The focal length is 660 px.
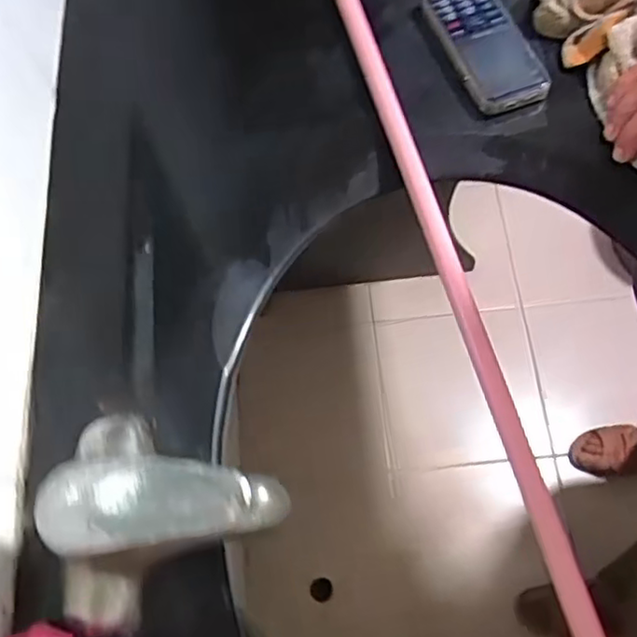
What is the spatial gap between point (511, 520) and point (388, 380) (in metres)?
0.335

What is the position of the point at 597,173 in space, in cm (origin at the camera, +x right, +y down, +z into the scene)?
(21.1, -10.9, 49.1)

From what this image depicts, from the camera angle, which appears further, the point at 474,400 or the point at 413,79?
the point at 474,400

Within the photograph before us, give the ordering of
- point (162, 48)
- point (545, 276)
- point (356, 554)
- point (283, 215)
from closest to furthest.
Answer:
point (283, 215) → point (162, 48) → point (356, 554) → point (545, 276)

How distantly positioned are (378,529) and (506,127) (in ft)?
2.692

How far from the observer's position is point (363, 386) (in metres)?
1.257

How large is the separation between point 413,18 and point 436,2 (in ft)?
0.085

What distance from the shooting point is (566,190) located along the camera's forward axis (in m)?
0.499

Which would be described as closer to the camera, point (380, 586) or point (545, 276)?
point (380, 586)

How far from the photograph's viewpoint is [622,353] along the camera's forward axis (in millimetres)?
1298

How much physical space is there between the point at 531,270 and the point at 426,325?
0.237 meters

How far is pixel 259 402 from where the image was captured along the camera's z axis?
3.999 feet

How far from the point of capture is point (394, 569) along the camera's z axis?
3.715 ft

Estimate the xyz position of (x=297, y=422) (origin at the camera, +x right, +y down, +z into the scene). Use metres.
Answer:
(-0.040, 0.193, 1.213)

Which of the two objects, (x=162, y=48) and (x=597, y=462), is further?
(x=597, y=462)

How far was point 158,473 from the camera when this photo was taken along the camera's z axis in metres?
0.322

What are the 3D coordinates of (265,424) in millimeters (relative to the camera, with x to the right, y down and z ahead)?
(-97, 195, 1201)

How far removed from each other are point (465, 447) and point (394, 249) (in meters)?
0.412

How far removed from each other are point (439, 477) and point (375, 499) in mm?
123

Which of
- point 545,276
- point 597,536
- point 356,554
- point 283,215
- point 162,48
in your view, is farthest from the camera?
point 545,276

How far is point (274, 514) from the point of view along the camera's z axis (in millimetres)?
353

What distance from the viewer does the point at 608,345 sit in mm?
1301

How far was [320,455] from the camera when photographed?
1.187m
